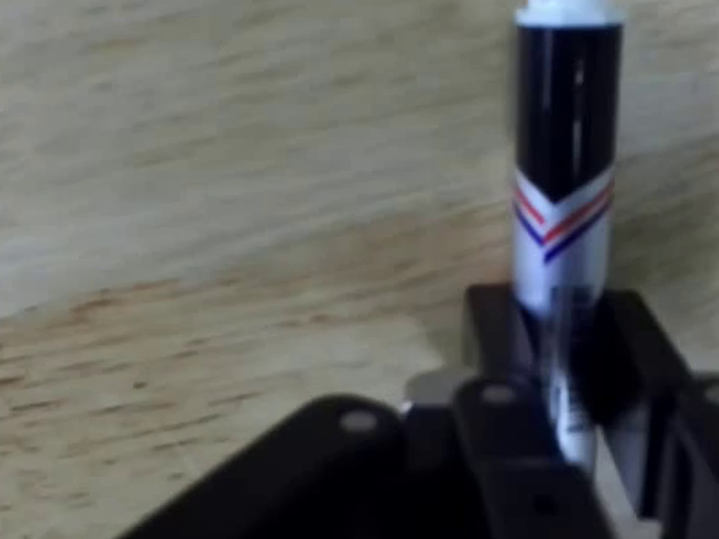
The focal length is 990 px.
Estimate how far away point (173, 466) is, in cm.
17.9
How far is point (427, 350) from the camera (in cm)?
17.4
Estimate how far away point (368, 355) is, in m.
0.174
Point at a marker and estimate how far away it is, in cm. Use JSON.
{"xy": [566, 22], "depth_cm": 14.3}
